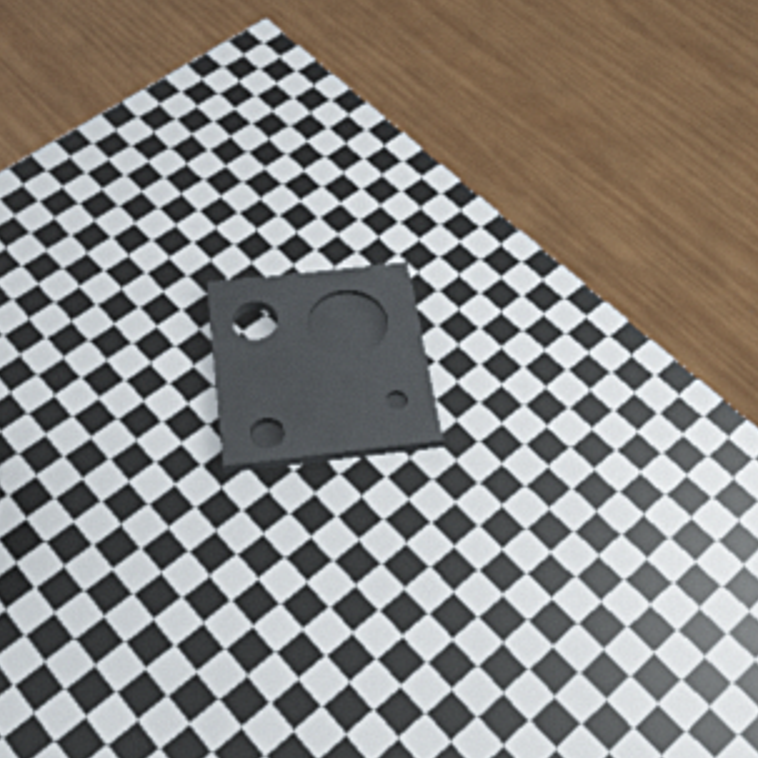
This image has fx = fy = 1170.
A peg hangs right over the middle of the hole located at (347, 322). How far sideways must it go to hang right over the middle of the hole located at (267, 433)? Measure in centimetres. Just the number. 8.2
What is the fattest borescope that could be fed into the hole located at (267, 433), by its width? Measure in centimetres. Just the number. 1.9
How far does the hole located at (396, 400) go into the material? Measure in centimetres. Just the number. 0.4
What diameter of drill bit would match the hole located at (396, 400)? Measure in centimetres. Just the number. 1.2
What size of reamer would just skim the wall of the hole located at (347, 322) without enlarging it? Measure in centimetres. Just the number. 4.5
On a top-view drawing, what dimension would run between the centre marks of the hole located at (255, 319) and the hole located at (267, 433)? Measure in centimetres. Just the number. 7.3
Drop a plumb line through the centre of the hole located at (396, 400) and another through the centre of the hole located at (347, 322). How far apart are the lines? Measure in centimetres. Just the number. 5.7
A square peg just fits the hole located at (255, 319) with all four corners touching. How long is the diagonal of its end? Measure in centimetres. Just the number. 2.6
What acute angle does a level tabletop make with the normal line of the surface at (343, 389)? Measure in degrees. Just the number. 90
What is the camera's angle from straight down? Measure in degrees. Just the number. 31
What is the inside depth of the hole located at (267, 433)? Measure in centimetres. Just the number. 0.6
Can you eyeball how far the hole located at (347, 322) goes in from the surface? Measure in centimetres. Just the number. 0.4
